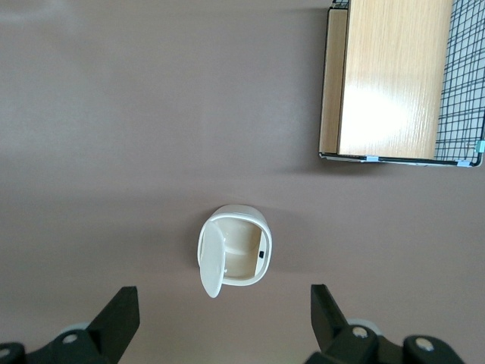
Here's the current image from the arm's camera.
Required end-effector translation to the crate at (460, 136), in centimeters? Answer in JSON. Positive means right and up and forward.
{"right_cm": 31.8, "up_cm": 8.5, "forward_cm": 27.8}
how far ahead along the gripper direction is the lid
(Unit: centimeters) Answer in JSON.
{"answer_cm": 34.4}
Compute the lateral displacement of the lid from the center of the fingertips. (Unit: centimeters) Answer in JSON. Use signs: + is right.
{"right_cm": -4.9}
